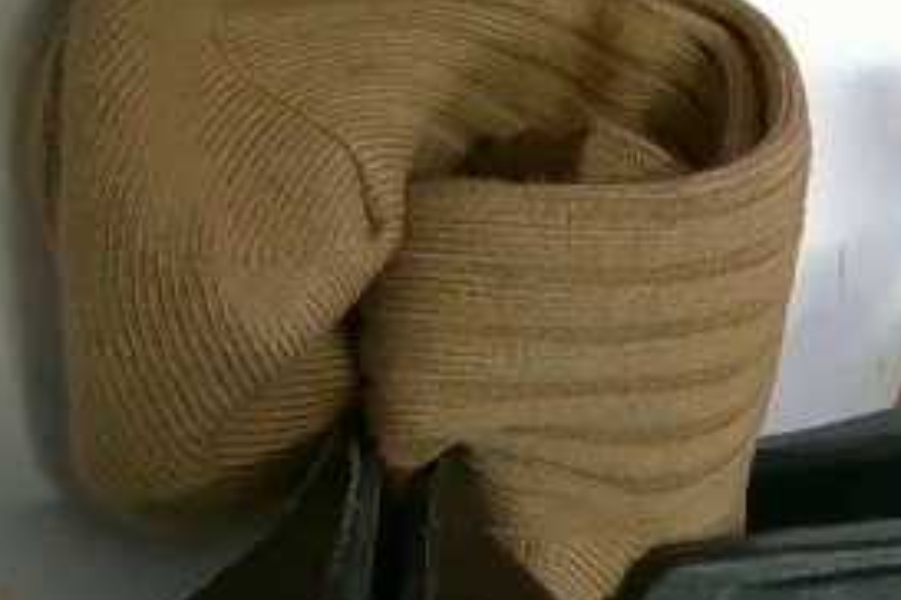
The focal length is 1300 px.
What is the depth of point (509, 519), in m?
0.135
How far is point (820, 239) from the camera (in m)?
0.279
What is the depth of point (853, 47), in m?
0.291
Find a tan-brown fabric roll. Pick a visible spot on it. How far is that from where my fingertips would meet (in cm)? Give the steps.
Where the fingertips would meet: at (408, 465), depth ≈ 14.9 cm
Tan-brown fabric roll: at (460, 173), depth ≈ 13.7 cm
Ahead = object depth - fingertip depth = 13.7 - 14.9 = -1.2 cm
Right of the fingertips ≈ 0.6 cm
Down from the fingertips ≈ -3.2 cm
Total distance = sqrt(ahead^2 + right^2 + down^2) = sqrt((-1.2)^2 + 0.6^2 + (-3.2)^2) = 3.5 cm
